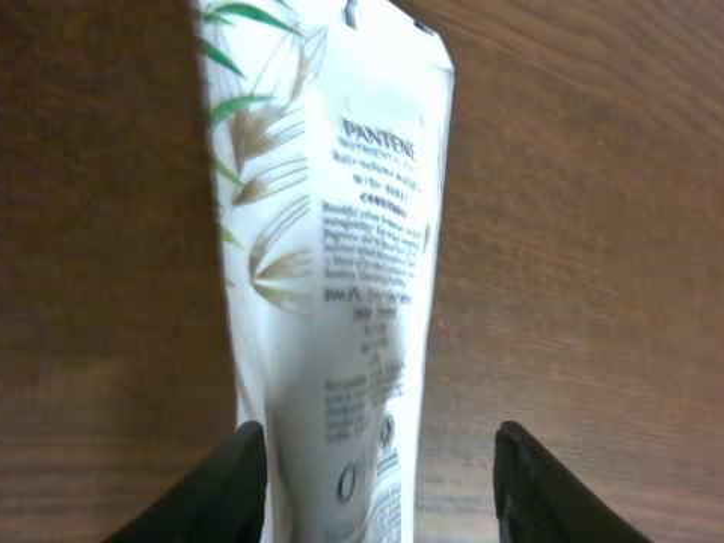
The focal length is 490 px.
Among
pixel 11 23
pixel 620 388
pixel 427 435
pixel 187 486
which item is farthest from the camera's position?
pixel 620 388

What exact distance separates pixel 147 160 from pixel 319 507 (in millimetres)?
88

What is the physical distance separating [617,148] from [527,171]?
3.9cm

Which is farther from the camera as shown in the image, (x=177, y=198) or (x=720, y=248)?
(x=720, y=248)

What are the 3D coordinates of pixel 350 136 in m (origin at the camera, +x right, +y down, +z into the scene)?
(-0.003, -0.033, 0.118)

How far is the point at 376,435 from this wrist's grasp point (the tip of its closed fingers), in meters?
0.02

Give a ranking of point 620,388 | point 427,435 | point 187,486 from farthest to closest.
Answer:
point 620,388 → point 427,435 → point 187,486

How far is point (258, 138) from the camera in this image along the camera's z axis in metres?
0.11

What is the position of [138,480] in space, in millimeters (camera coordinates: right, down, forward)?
(-54, 50, 118)

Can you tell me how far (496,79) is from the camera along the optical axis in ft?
0.49

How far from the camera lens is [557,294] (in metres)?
0.16

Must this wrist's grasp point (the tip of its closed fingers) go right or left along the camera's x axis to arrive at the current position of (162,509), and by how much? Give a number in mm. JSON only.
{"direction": "left", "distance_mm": 28}

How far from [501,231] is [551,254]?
20 mm

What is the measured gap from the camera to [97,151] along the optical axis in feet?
0.38

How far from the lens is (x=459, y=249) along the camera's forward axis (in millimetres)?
146

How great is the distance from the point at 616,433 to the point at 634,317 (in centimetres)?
4.1

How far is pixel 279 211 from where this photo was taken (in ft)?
0.36

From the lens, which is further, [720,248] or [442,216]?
[720,248]

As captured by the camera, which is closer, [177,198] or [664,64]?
[177,198]

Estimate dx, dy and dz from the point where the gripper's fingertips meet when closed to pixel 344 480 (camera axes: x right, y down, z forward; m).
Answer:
(-0.006, 0.010, 0.009)

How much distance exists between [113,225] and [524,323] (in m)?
0.12

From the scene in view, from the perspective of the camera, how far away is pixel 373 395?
0.12m

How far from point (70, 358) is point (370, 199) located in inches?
3.10

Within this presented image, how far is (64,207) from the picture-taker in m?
0.11

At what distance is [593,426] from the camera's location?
0.16m

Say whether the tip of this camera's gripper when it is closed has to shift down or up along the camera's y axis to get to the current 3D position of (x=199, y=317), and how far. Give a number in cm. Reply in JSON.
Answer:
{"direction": "up", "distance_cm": 2.3}

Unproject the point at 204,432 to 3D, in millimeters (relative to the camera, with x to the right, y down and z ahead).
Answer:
(-39, 40, 123)
